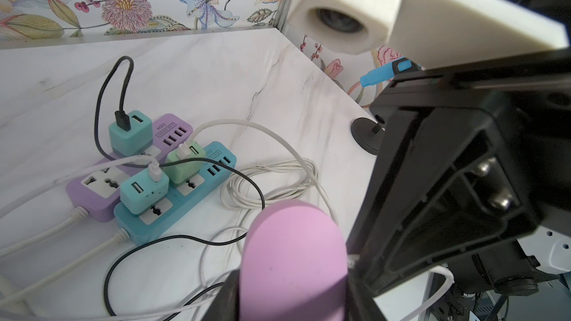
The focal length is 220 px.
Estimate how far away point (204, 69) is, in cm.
48.7
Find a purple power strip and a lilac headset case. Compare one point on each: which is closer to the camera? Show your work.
Purple power strip: pixel (92, 191), depth ≈ 24.9 cm
Lilac headset case: pixel (292, 287), depth ≈ 7.6 cm
Comparison: 7.6 < 24.9
Closer to the camera: lilac headset case
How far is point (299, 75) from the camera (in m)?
0.637
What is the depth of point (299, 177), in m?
0.412
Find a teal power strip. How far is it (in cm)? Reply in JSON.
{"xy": [146, 227], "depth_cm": 25.0}
